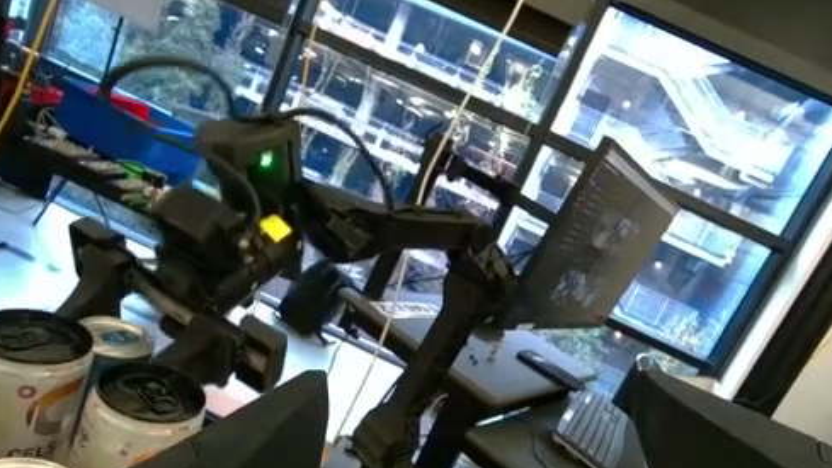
[request] Is the gripper more to the left than the white can at [145, 400] is?
[reply] no
[request] How far is the white can at [145, 400] beyond where the jaws currently end, along the gripper axis in meters? Round it. Digits only.
[reply] 0.15
[request] From the camera's perspective on the wrist, up or down to point at the white can at [145, 400]?
[reply] down
